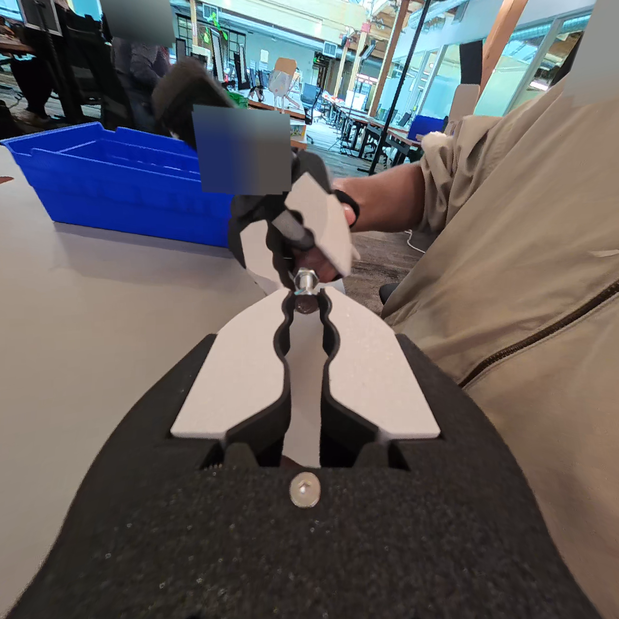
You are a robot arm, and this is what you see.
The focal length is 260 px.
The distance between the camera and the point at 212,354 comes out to 9 cm.
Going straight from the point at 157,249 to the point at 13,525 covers 33 cm.
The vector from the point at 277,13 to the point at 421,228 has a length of 716 cm.
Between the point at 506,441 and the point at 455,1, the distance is 680 cm.
